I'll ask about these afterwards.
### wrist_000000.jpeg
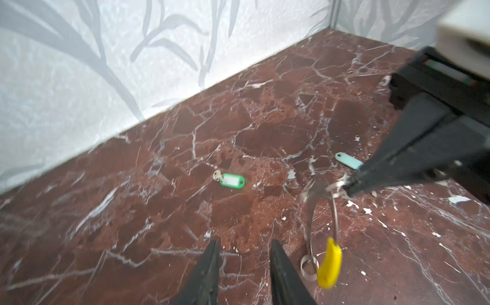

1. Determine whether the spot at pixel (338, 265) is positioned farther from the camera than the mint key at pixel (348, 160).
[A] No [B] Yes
[A] No
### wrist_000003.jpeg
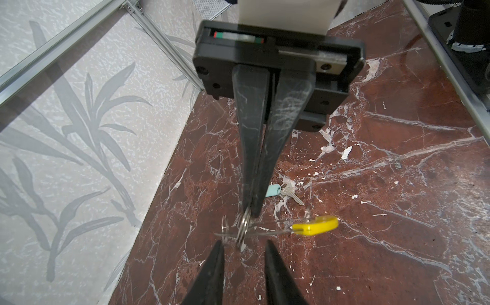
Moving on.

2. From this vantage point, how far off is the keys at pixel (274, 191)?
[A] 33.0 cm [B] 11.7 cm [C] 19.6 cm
[A] 33.0 cm
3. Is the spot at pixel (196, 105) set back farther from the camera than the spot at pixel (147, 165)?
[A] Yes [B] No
[A] Yes
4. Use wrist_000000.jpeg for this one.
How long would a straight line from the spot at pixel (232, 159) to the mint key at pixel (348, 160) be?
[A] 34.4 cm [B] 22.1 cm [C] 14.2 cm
[B] 22.1 cm
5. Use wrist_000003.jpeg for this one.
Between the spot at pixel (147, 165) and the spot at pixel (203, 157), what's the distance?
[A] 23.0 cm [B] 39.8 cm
[A] 23.0 cm
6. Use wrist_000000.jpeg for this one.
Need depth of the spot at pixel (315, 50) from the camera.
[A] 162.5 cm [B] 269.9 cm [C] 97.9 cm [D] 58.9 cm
[D] 58.9 cm
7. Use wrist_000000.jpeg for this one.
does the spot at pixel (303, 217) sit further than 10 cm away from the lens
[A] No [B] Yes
[B] Yes
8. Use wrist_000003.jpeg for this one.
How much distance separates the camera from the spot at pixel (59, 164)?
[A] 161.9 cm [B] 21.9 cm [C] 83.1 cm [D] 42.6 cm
[D] 42.6 cm
